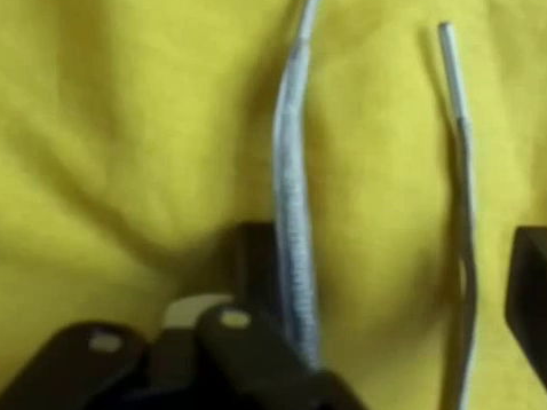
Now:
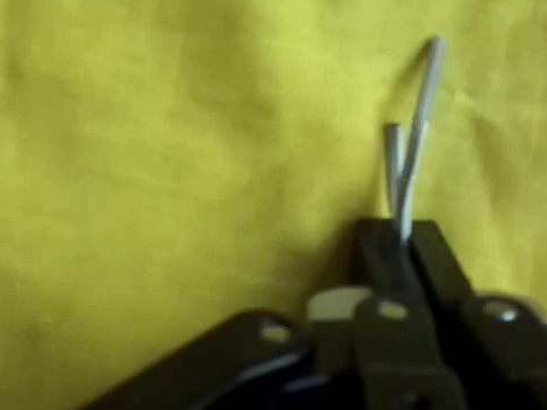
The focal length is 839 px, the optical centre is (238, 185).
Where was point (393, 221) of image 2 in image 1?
moved
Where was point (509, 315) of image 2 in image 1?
on the gripper
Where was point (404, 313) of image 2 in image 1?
on the gripper
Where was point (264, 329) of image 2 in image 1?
on the gripper
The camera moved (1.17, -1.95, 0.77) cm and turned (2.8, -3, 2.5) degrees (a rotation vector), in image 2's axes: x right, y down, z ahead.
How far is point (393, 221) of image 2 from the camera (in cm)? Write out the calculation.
Same point in image 1: it moved, so can't triangulate
Depth by eye: about 15.6 cm
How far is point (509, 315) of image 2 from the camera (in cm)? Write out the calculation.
Same point in image 1: it moves with the camera, so can't triangulate
Depth by eye: about 12.6 cm
